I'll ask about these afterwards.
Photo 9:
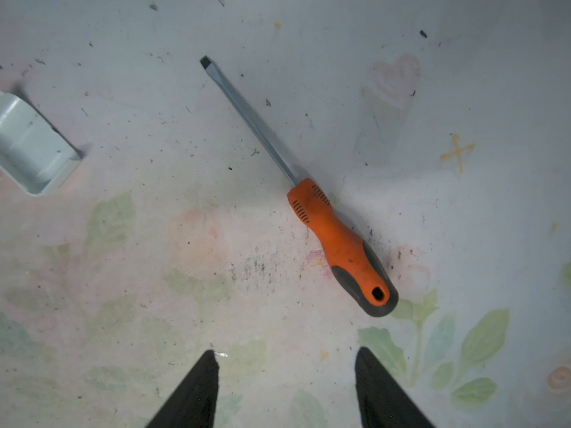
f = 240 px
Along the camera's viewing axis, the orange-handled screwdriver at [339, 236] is 15.8 cm out.
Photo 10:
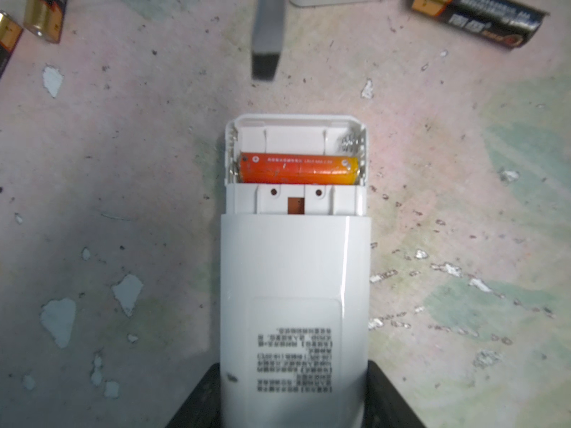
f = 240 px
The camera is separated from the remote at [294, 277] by 8.1 cm.
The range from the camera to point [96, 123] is 11.1 cm.
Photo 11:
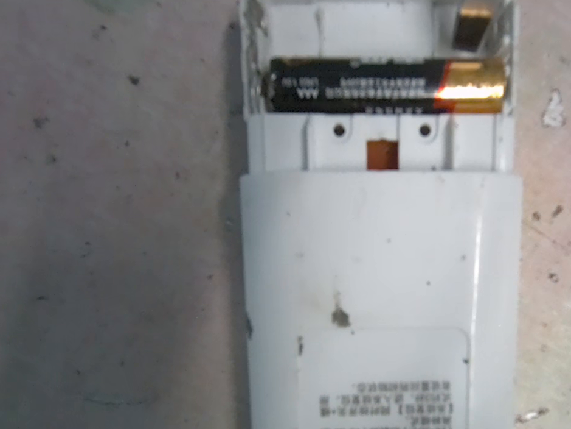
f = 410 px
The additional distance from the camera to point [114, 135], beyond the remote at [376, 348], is 3.6 cm.
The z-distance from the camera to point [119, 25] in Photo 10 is 11.2 cm.
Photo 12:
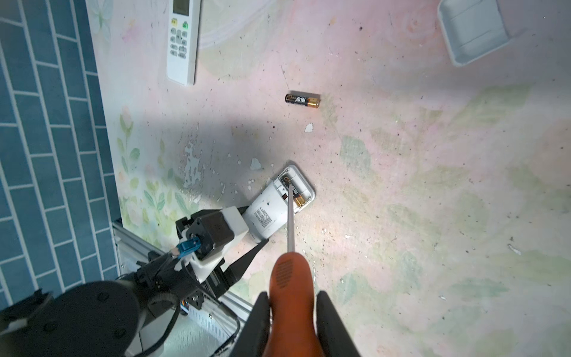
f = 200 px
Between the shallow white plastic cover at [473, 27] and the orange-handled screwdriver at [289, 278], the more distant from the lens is the shallow white plastic cover.
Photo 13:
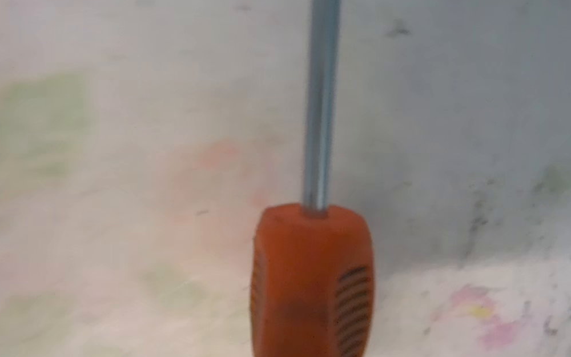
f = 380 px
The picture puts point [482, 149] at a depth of 11.6 cm.
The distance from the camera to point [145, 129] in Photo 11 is 10.6 cm.
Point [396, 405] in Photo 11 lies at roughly 7.0 cm from the camera.
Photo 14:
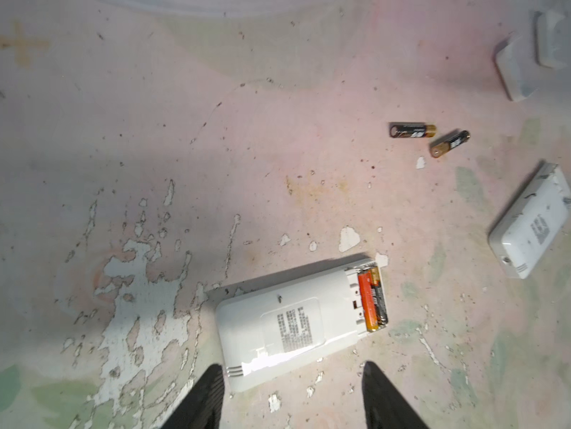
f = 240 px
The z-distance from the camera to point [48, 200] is 14.1 cm.
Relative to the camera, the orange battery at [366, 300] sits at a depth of 17.8 cm.
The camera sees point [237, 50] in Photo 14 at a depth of 18.2 cm.
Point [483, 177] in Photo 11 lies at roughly 7.0 cm from the camera.
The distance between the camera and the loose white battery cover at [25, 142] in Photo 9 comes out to 16.3 cm.
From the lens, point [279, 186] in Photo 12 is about 27.7 cm away.
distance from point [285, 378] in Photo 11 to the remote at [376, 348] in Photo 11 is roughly 1.8 cm
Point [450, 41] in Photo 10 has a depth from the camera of 9.7 cm.
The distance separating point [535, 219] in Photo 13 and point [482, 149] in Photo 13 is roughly 2.8 cm.
